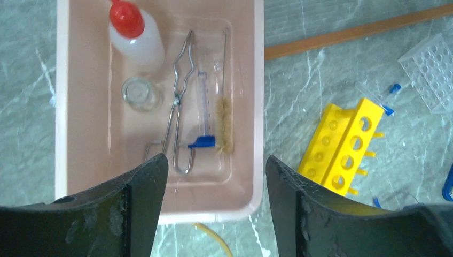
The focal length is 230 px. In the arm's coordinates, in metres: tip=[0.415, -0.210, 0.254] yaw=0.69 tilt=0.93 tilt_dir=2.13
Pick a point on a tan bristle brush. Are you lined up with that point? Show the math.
Tan bristle brush: at (224, 142)
Going straight down, the gripper lands at: (200, 146)
Gap right in the image ≈ 0.038 m
Gap up in the image ≈ 0.006 m
Image right, in the arm's axes = (cos(yaw), sin(yaw)) = (cos(0.69), sin(0.69)) = (0.771, 0.637)
Image up, in the arm's axes = (-sin(yaw), cos(yaw)) = (-0.637, 0.771)
Move = gap right × image right + gap up × image up = 0.038 × (0.771, 0.637) + 0.006 × (-0.637, 0.771) = (0.025, 0.029) m
Target = tip + move = (0.415, -0.210) + (0.025, 0.029) = (0.440, -0.181) m
Distance to move = √(0.025² + 0.029²) = 0.038 m
Lined up (within 0.02 m)? 0.038 ≥ 0.02, so no
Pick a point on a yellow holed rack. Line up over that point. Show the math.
Yellow holed rack: at (345, 133)
Going straight down, the gripper lands at: (200, 146)
Gap right in the image ≈ 0.213 m
Gap up in the image ≈ 0.020 m
Image right, in the arm's axes = (cos(yaw), sin(yaw)) = (cos(0.69), sin(0.69)) = (0.771, 0.637)
Image up, in the arm's axes = (-sin(yaw), cos(yaw)) = (-0.637, 0.771)
Move = gap right × image right + gap up × image up = 0.213 × (0.771, 0.637) + 0.020 × (-0.637, 0.771) = (0.151, 0.151) m
Target = tip + move = (0.415, -0.210) + (0.151, 0.151) = (0.566, -0.059) m
Distance to move = √(0.151² + 0.151²) = 0.214 m
Already lined up (within 0.02 m)? 0.214 ≥ 0.02, so no
